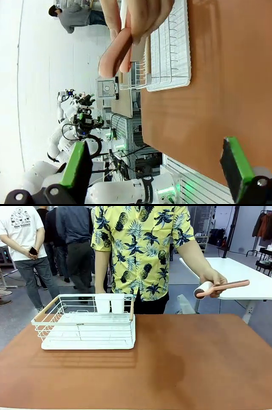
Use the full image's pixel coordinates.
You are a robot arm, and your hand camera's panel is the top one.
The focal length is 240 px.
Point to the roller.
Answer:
(116, 53)

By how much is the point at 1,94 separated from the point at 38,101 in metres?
0.898

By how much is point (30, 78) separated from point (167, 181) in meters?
4.812

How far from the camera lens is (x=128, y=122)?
209.1 centimetres

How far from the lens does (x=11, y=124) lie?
4895mm

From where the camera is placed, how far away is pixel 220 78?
55.9 centimetres

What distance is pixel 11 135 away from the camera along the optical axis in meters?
4.889

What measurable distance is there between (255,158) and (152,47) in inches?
29.07

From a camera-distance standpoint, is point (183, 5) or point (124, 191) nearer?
point (183, 5)

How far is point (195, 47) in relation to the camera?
67.8 cm

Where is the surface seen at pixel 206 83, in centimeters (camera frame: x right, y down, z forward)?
(18.9, -5.0, 62.7)

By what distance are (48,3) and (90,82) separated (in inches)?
85.01

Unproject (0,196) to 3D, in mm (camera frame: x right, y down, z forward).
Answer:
(-3191, 2215, 4670)

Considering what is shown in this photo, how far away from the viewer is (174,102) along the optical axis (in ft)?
2.772

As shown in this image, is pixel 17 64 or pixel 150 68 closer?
pixel 150 68

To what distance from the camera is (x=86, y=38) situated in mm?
5504

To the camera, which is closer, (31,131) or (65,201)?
(65,201)

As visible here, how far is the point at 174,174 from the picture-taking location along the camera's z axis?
106.6 centimetres
